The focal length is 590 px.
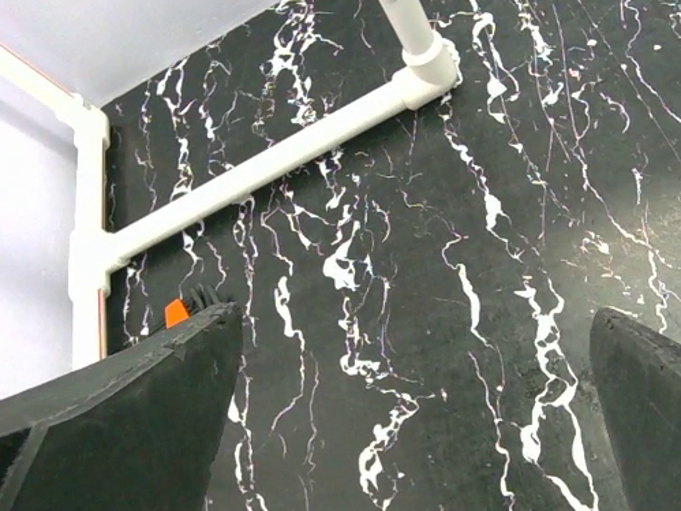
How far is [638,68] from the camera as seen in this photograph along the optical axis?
39.9 centimetres

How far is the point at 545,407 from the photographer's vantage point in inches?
13.44

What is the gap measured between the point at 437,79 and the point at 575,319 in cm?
21.7

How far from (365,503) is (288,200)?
257 millimetres

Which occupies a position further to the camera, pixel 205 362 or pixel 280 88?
pixel 280 88

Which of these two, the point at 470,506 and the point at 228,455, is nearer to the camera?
the point at 470,506

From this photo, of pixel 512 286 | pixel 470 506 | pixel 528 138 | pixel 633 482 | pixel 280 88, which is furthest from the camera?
pixel 280 88

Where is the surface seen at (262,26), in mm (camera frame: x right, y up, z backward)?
(-81, 245, -645)

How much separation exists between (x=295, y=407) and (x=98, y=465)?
34.9cm

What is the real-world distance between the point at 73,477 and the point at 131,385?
18 millimetres

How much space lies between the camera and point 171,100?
66.9cm

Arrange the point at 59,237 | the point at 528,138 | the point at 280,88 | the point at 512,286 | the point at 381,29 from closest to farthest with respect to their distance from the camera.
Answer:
the point at 512,286
the point at 528,138
the point at 381,29
the point at 280,88
the point at 59,237

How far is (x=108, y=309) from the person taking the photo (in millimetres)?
575

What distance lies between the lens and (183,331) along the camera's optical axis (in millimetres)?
126

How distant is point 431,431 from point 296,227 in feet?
0.69

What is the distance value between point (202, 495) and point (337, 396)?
29.1cm

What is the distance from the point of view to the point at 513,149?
425mm

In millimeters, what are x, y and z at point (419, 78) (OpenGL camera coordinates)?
(63, 138, -456)

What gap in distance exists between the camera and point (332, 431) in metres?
0.41

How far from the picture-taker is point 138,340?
539 millimetres

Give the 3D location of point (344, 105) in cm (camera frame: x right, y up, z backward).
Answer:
(0.5, 13.4, -53.2)

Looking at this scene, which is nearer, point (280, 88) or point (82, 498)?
point (82, 498)

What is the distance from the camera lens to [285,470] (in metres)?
0.41
